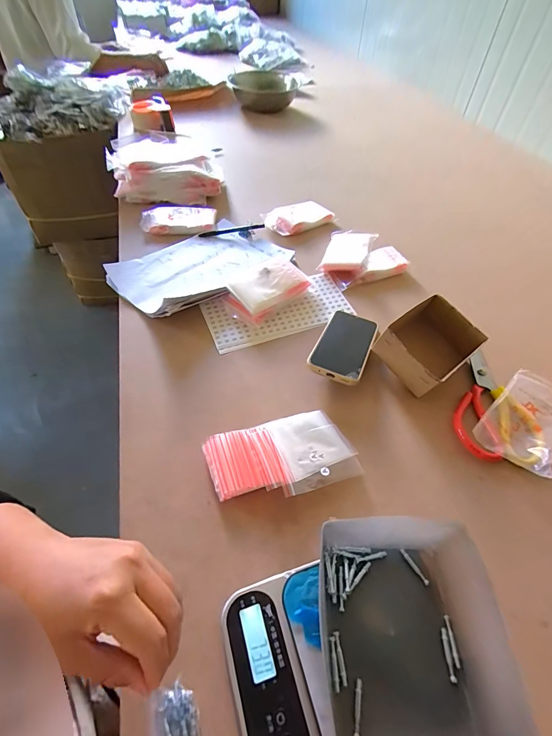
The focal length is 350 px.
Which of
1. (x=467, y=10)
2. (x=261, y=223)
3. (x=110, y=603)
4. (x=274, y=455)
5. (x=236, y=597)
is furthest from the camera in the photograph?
(x=467, y=10)

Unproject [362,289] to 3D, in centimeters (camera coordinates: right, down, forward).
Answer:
(16.0, -14.6, 64.0)

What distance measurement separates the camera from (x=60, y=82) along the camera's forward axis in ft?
3.703

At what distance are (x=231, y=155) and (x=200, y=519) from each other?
105.8 cm

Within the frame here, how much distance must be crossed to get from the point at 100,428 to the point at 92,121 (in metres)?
1.031

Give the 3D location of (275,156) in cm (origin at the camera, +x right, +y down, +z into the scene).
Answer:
(-0.3, -67.2, 109.7)

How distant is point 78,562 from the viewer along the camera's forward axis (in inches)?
9.38

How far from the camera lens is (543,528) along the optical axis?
0.396 metres

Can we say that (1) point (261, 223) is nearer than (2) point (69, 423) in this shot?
Yes

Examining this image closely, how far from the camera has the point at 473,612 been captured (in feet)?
0.921

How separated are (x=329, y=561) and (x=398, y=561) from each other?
0.228 feet

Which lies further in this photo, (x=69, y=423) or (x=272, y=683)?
(x=69, y=423)

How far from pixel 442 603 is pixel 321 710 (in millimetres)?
133

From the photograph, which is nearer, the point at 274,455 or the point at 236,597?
the point at 236,597

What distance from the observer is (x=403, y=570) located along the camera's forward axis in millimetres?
322

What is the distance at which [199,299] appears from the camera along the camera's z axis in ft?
1.837

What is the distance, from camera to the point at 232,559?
36.4 cm

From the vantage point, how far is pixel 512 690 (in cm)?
24.0

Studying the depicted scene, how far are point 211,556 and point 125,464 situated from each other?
153 millimetres

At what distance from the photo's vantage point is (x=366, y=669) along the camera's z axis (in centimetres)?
27.6

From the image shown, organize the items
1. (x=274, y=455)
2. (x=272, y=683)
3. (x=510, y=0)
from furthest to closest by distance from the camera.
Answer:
(x=510, y=0)
(x=274, y=455)
(x=272, y=683)

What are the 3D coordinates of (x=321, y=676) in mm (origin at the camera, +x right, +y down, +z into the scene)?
(36, 249, 278)

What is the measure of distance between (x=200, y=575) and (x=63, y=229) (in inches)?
53.58
